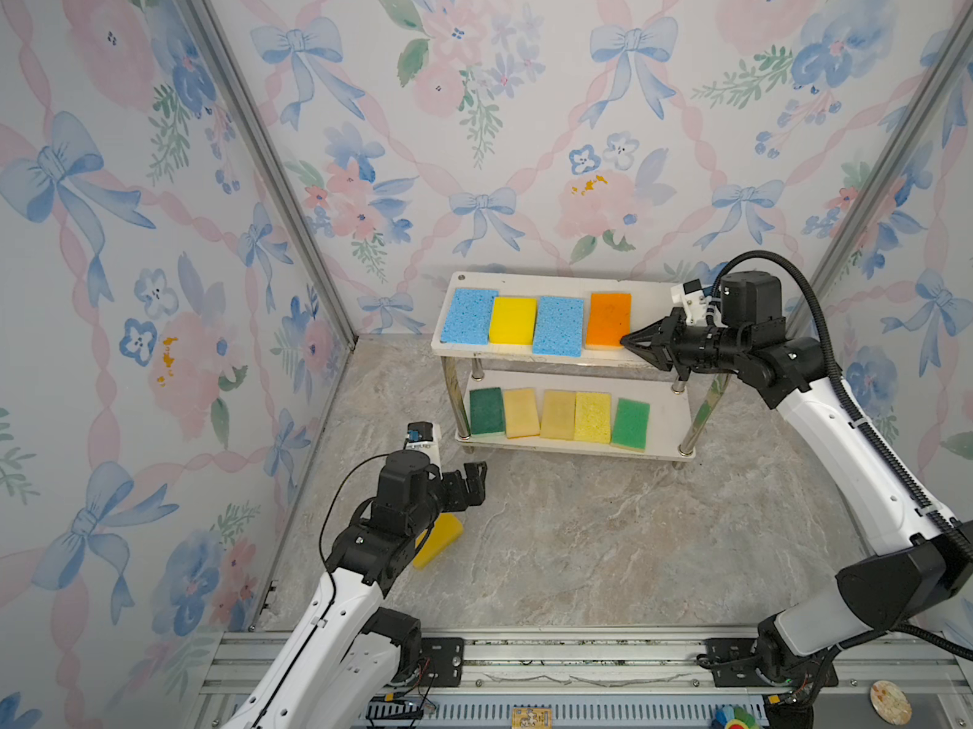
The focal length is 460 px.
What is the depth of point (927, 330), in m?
0.823
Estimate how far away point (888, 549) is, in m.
0.441
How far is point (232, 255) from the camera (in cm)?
80.9
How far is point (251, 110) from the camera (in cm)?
81.1
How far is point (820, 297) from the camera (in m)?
1.112
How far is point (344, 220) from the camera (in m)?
0.999
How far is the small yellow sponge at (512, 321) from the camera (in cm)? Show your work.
Physical size ≈ 7.4 cm
Edge pixels: (489, 321), (535, 321)
Apparent size = 535 - 489 = 46 px
Distance from the camera = focal length * physical size / apparent size = 460 * 7.4 / 46 = 74.0 cm
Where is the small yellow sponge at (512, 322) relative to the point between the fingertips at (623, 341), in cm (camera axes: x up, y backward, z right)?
3.3, -2.8, -17.5
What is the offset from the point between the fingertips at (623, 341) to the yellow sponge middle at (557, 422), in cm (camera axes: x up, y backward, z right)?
-14.8, -24.7, -9.5
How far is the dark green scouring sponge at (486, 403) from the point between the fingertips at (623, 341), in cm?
38.8
